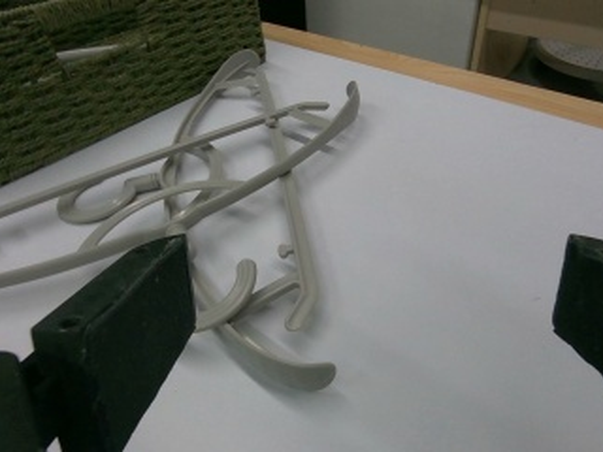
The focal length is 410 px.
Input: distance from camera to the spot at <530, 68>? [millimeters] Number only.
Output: 1694
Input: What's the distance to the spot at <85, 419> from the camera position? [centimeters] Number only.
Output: 6.3
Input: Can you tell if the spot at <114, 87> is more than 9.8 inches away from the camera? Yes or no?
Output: yes
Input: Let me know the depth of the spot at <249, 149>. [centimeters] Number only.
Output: 37.9
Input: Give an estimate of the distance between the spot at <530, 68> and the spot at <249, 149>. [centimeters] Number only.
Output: 178.8
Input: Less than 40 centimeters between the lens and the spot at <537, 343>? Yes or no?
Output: yes
